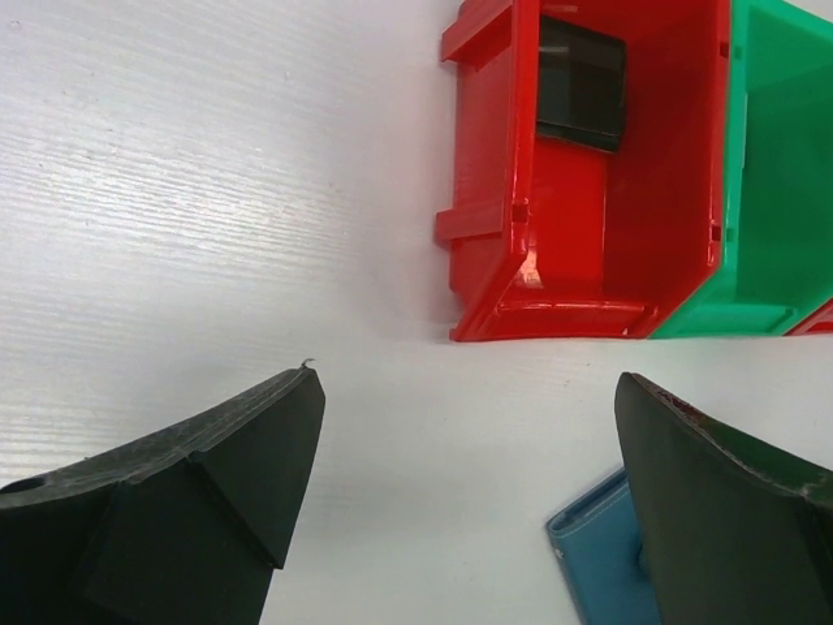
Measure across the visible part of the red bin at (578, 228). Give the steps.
Actual span ≈ 12.9 cm
Edges: (456, 170), (721, 170)
Span in the image = 721 − 456 = 265 px
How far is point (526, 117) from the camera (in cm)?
22.0
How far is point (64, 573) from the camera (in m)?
0.06
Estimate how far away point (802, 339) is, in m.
0.44
